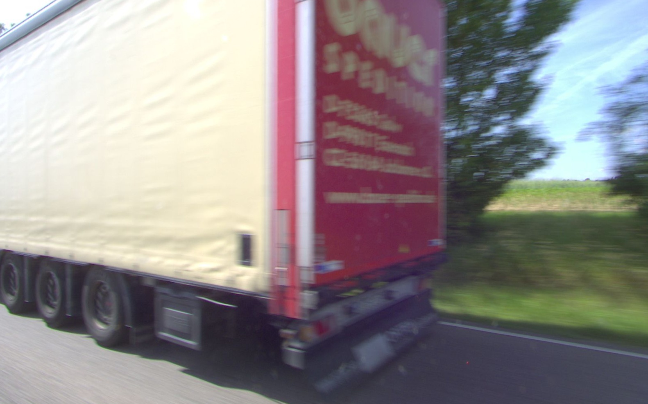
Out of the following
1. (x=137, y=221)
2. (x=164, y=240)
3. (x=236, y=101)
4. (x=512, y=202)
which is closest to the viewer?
(x=236, y=101)

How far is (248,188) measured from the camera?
9.98 feet

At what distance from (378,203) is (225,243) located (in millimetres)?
1251

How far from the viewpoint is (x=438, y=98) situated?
3.82 metres

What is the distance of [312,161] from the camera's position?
2647 mm

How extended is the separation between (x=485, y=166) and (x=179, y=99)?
6.49 meters

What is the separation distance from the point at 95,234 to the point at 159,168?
1382mm

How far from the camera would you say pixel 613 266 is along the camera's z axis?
239 inches

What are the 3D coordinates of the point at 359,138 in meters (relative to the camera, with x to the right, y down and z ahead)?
(0.23, -0.39, 2.55)

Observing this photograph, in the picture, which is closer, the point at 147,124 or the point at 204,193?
the point at 204,193

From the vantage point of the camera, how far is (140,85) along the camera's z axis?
3.95m

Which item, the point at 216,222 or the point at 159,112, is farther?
the point at 159,112

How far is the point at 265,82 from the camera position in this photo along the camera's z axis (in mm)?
2937

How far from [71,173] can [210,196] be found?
249 cm

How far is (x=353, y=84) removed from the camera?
7.70 feet

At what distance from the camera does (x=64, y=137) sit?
4934 millimetres

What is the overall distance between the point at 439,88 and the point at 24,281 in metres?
6.20

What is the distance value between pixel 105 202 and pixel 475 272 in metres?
5.93

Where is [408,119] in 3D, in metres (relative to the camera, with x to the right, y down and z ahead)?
(0.69, -0.64, 3.22)

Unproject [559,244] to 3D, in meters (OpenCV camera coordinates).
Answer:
(4.21, 0.74, 6.98)

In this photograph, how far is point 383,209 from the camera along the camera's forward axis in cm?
285

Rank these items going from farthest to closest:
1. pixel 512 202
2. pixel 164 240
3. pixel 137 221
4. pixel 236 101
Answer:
1. pixel 512 202
2. pixel 137 221
3. pixel 164 240
4. pixel 236 101

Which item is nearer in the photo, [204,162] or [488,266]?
[204,162]
